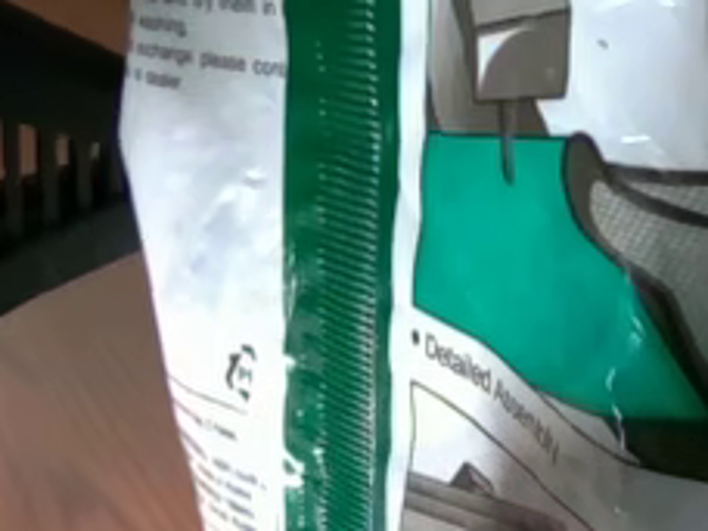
Checking the surface at (364,458) against the surface at (187,166), the one with less depth is the surface at (364,458).
Of the surface at (63,237) and the surface at (482,377), the one farther from the camera is the surface at (63,237).
The z-distance from the camera to the surface at (504,228) is 0.09 m.
Seen from the camera, the surface at (417,504) lies at a depth of 0.11 m.
